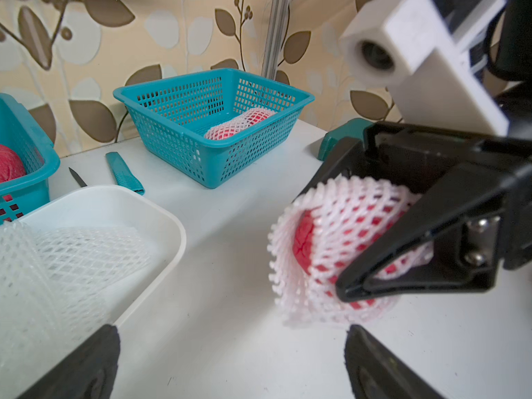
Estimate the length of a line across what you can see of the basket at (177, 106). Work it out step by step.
Actual size ≈ 32.5 cm
Edges: (143, 142), (300, 111)
Size in pixels = √((300 - 143)² + (142 - 111)²) = 160 px
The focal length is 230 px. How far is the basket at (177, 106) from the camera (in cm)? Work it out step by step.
Depth = focal length × actual size / size in pixels = 230 × 32.5 / 160 = 46.7 cm
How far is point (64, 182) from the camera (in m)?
0.38
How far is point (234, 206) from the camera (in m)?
0.38
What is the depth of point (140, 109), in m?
0.36
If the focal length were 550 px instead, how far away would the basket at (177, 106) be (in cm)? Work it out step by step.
Depth = focal length × actual size / size in pixels = 550 × 32.5 / 160 = 111.7 cm
